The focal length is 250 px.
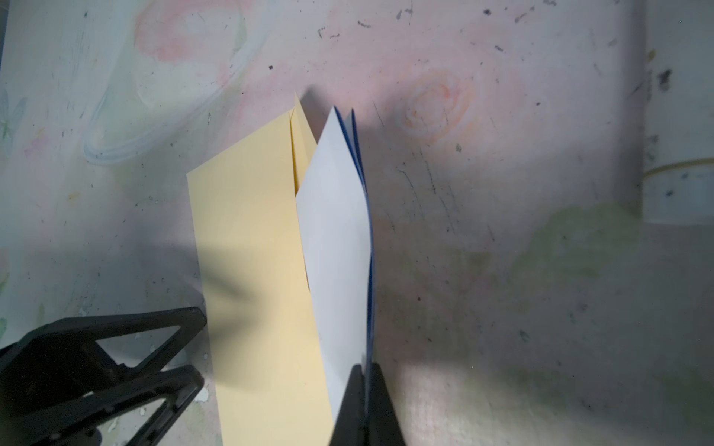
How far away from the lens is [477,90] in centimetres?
12.7

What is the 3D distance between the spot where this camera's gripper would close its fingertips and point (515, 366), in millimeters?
71

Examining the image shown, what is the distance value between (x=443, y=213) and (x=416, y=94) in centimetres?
6.4

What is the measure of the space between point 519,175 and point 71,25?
0.517 meters

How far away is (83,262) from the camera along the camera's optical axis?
0.848 ft

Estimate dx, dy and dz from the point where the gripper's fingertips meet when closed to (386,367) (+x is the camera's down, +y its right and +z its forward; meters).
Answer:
(0.016, 0.013, 0.039)

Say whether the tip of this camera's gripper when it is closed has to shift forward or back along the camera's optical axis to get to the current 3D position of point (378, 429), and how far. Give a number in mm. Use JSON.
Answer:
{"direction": "back", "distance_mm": 29}

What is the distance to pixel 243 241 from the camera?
0.579 ft

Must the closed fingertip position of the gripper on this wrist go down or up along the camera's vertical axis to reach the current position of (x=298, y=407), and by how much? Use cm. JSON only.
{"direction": "down", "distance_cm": 4.7}

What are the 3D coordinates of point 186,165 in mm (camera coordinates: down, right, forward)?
(-53, -147, 208)

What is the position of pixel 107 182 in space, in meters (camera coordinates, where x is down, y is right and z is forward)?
(-0.048, -0.256, 0.252)

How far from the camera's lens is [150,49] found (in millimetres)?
241

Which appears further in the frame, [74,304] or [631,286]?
[74,304]

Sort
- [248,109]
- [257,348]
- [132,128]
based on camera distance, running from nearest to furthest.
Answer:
[257,348]
[248,109]
[132,128]

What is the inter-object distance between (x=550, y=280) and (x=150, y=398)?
19.3 cm

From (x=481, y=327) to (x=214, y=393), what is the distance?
18.3cm

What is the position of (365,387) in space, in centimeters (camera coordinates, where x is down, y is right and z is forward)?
(4.6, 0.1, 8.1)

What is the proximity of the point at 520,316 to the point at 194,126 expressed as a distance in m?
0.259

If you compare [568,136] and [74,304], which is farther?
[74,304]

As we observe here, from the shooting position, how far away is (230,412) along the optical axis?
0.560ft

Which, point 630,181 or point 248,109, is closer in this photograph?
point 630,181

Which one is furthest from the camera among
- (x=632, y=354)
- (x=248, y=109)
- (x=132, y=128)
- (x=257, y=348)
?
(x=132, y=128)

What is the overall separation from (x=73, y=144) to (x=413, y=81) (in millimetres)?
386

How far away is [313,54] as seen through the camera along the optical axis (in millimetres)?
167

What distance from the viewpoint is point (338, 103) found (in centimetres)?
15.7

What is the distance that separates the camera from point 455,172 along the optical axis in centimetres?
12.8

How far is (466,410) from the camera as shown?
0.387 ft
